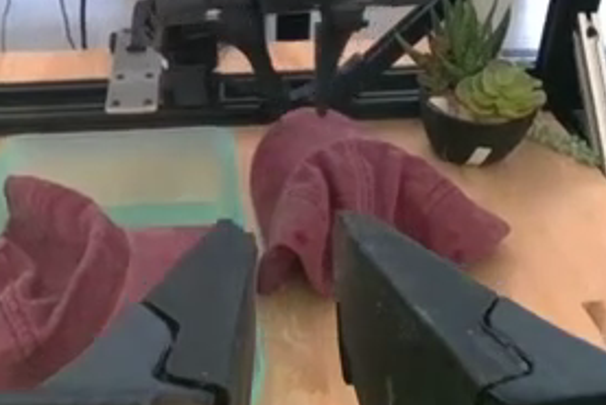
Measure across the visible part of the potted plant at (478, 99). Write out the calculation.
Physical size ≈ 13.7 cm
Endpoints: (443, 12), (502, 156)
Size in pixels = sqrt((502 - 443)^2 + (156 - 12)^2) = 156 px
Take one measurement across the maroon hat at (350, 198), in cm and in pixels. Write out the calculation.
Physical size ≈ 15.2 cm
Endpoints: (254, 207), (458, 189)
Size in pixels = sqrt((458 - 254)^2 + (207 - 189)^2) = 205 px
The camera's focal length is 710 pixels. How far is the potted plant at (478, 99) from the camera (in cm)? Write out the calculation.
Distance from the camera = focal length * physical size / size in pixels = 710 * 13.7 / 156 = 62.4 cm
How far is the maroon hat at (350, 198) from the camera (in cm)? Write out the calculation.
Distance from the camera = focal length * physical size / size in pixels = 710 * 15.2 / 205 = 52.6 cm
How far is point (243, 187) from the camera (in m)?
0.612
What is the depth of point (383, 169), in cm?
52.9
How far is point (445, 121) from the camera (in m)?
0.621
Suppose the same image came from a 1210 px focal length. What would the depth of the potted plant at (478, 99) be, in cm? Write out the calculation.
Distance from the camera = focal length * physical size / size in pixels = 1210 * 13.7 / 156 = 106.3 cm
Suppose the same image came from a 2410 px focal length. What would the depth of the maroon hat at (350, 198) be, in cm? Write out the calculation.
Distance from the camera = focal length * physical size / size in pixels = 2410 * 15.2 / 205 = 178.7 cm
